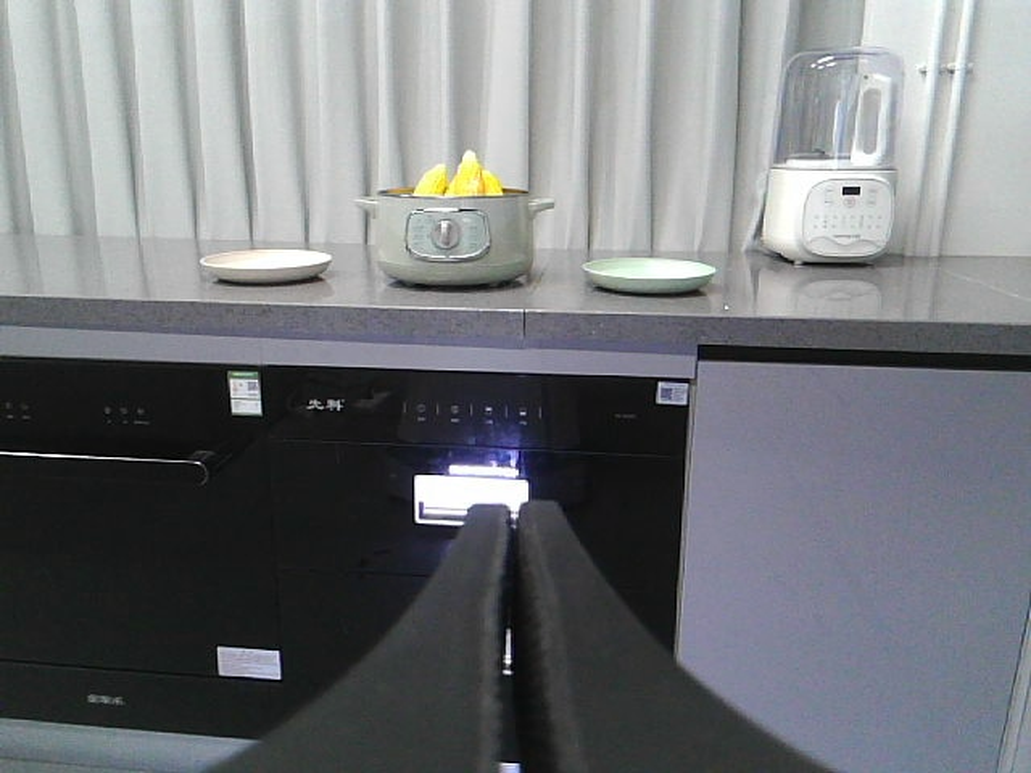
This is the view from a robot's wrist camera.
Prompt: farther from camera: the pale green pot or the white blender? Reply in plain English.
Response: Between the pale green pot and the white blender, the greater distance from the camera belongs to the white blender.

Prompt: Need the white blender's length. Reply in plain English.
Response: The physical length of the white blender comes to roughly 0.36 m.

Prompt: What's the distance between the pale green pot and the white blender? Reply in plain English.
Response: The pale green pot and the white blender are 0.71 m apart.

